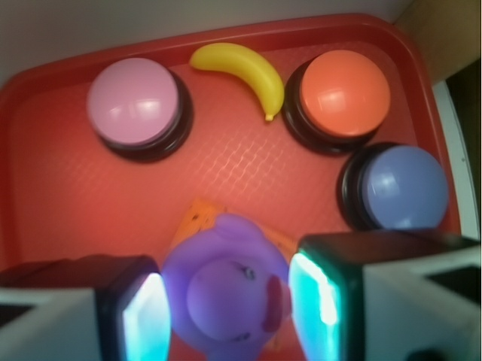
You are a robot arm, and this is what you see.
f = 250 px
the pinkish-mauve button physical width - 70 millimeters
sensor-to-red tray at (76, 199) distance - 214 millimeters
